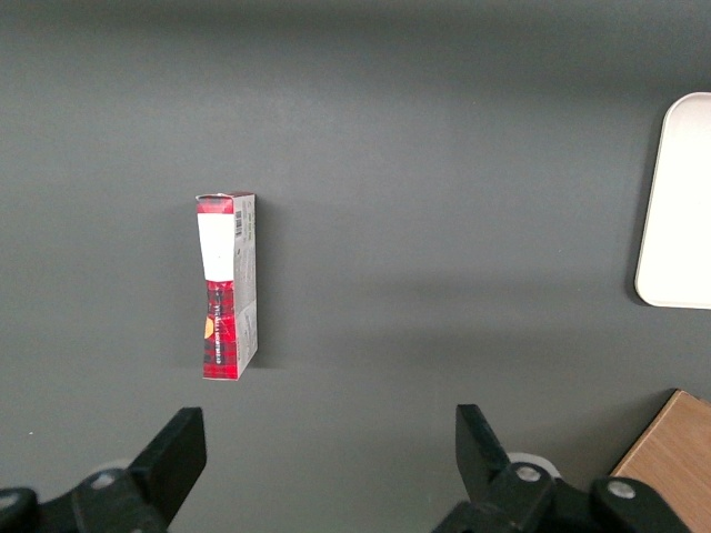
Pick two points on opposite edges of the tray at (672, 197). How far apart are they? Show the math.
Real size ≈ 24.7 cm
Opposite edges: (672, 106), (672, 307)
Size in the image = 307 - 106 = 201 px
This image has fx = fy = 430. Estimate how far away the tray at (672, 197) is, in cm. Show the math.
Distance = focal length * real size / size in the image = 430 * 24.7 / 201 = 52.8 cm
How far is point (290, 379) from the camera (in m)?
0.574
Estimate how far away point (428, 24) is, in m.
0.486
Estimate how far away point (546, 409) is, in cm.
58.5
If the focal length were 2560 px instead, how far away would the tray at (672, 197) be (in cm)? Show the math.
Distance = focal length * real size / size in the image = 2560 * 24.7 / 201 = 314.6 cm
